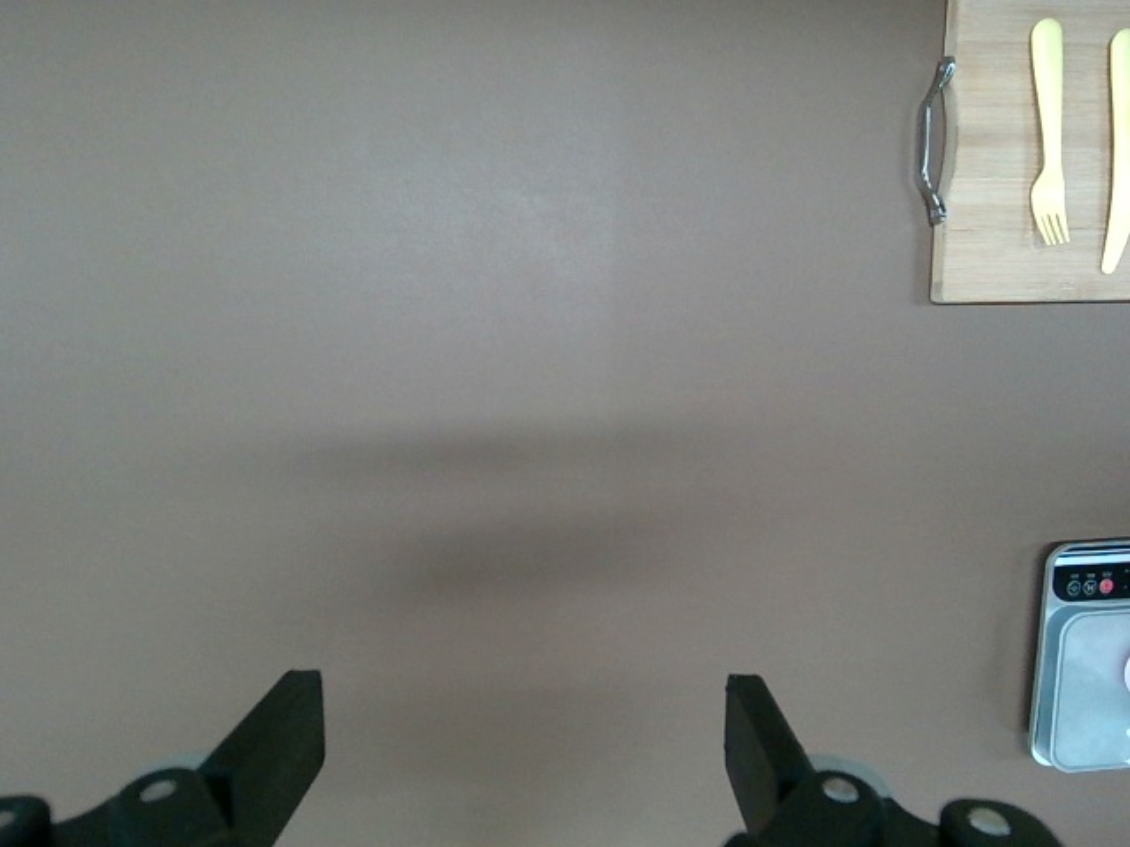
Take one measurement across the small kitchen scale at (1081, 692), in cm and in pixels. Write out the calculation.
True size ≈ 19.8 cm
Edge pixels: (1079, 542), (1079, 770)
Size in the image = 770 − 542 = 228 px
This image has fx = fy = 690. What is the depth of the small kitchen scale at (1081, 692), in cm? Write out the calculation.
Distance from the camera = focal length × true size / size in the image = 690 × 19.8 / 228 = 59.9 cm
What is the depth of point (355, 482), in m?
0.51
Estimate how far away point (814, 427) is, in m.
0.54
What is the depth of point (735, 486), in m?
0.54
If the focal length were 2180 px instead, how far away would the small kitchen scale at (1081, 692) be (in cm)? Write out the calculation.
Distance from the camera = focal length × true size / size in the image = 2180 × 19.8 / 228 = 189.3 cm
